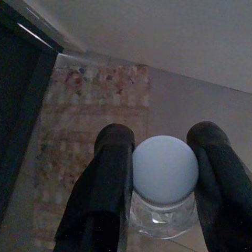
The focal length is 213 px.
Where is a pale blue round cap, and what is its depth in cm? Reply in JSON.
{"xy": [165, 171], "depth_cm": 7.7}
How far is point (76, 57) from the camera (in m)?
0.751
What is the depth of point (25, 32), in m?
0.611
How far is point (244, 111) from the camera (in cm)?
62.1
